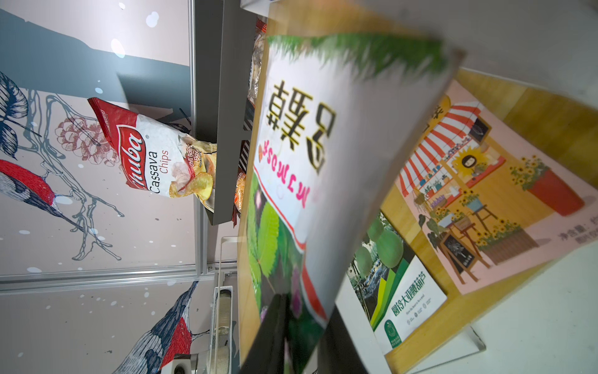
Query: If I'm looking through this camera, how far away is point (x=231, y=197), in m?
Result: 0.379
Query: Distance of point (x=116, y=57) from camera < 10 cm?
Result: No.
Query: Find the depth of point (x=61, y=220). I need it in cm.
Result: 51.2
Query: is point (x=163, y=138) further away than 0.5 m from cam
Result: No.
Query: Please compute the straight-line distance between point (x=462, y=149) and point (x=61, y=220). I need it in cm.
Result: 80.7
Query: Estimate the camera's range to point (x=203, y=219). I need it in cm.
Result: 56.7
